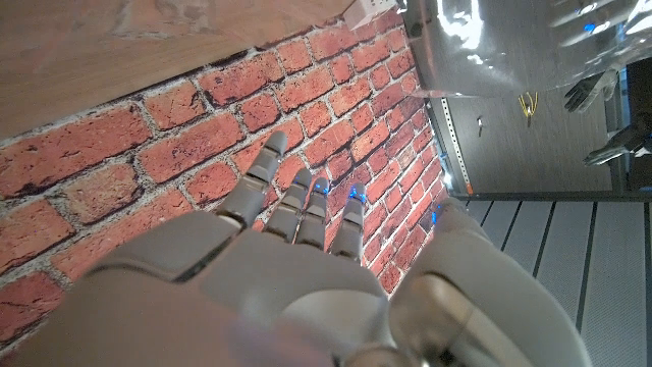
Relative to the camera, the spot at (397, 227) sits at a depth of seventy-eight centimetres.
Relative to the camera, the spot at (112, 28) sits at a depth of twenty-three centimetres.
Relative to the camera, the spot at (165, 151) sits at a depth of thirty-nine centimetres.
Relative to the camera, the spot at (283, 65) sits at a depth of fifty-three centimetres.
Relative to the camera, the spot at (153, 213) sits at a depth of thirty-eight centimetres.
